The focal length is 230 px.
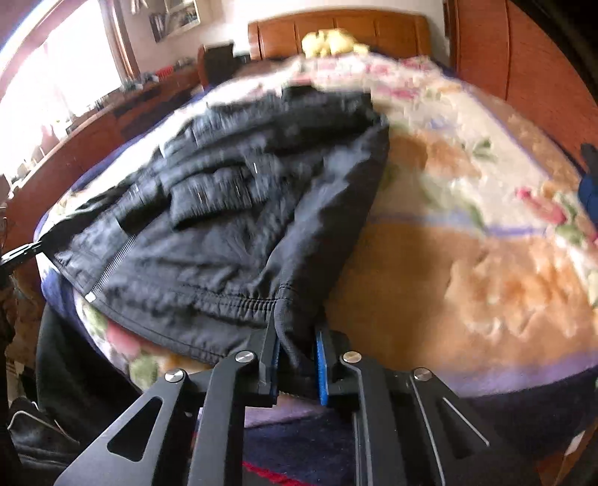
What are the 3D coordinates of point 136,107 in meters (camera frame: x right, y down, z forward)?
(-1.088, -0.983, 1.005)

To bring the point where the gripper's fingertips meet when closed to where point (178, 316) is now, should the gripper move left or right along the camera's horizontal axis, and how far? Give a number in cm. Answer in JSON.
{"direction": "left", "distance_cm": 8.4}

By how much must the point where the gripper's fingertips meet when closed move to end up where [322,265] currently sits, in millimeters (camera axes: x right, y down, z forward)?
(11, -31, 3)

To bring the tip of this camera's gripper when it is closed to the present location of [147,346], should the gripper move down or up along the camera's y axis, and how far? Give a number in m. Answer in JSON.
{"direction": "down", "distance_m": 0.031}

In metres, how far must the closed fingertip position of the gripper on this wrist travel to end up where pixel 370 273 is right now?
0.064

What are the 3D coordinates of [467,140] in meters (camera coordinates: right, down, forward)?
(0.278, -0.193, 0.278)

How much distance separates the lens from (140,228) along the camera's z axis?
211mm

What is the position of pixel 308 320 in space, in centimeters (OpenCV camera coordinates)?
(0.3, 2.9, 10.3)

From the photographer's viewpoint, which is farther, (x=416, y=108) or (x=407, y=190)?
(x=416, y=108)

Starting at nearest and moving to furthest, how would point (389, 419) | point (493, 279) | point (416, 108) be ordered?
point (389, 419)
point (493, 279)
point (416, 108)

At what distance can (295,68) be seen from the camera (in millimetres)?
993

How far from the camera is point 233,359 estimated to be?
74 millimetres

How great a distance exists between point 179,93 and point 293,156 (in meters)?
1.809

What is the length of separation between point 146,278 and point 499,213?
34.0cm

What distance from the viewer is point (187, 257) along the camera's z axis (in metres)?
0.169

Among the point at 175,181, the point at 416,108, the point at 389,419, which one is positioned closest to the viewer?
the point at 389,419

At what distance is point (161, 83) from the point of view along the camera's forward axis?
111.2cm

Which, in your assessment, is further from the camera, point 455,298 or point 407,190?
point 407,190

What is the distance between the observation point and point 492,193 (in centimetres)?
19.3

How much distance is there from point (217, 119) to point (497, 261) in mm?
470

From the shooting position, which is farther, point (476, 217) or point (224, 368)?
point (476, 217)

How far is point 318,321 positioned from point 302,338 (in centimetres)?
1.3

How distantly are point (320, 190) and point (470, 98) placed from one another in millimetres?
606

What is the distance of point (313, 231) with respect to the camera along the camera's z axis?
0.451ft

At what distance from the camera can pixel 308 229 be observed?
0.139 metres

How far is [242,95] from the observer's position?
2.124 ft

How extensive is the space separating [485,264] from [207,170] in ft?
0.944
